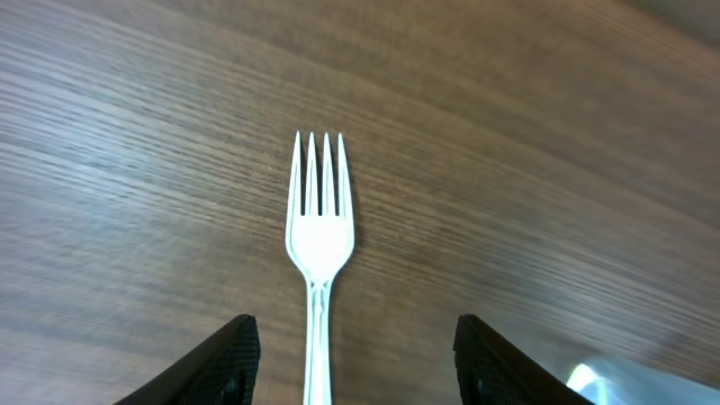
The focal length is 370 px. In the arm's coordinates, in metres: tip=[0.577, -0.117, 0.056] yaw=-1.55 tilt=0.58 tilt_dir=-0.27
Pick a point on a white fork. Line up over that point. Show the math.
White fork: at (318, 231)
Spot straight below the gripper: (331, 295)
Gap right in the picture ≈ -0.005 m
Gap up in the picture ≈ 0.027 m
Picture right, in the arm's axes = (cos(yaw), sin(yaw)) = (cos(-1.55), sin(-1.55)) = (0.021, -1.000)
Picture up, in the arm's axes = (-sin(yaw), cos(yaw)) = (1.000, 0.021)
Move = gap right * picture right + gap up * picture up = -0.005 * (0.021, -1.000) + 0.027 * (1.000, 0.021) = (0.027, 0.006) m
New position = tip + move = (0.577, -0.117) + (0.027, 0.006) = (0.604, -0.111) m
Distance to move = sqrt(0.027^2 + 0.006^2) = 0.028 m
Already lined up (within 0.02 m)? 0.028 >= 0.02, so no
